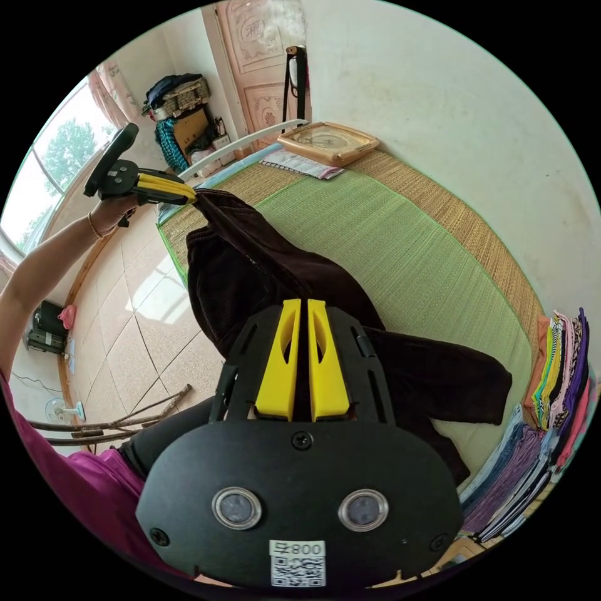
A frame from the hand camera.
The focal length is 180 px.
<question>Where along the depth axis is the spot at pixel <233, 179>, counting from the camera? Tell me briefly.</question>
<answer>Approximately 730 mm.</answer>
<question>What's the depth of the spot at pixel <275, 198> in this frame? Tell me briefly.</question>
<answer>About 652 mm.</answer>
<question>From the camera's point of view, is the spot at pixel <359, 234> or the spot at pixel <174, 383> farther away? Answer in a sentence.</question>
<answer>The spot at pixel <174, 383> lies farther out.</answer>
<question>Is the distance from the camera to the spot at pixel <208, 384> greater than the distance to the spot at pixel <156, 245>?</question>
<answer>no</answer>
<question>Camera distance of the spot at pixel <195, 360>? Answer in a sentence.</question>
<answer>I'd estimate 1121 mm.</answer>
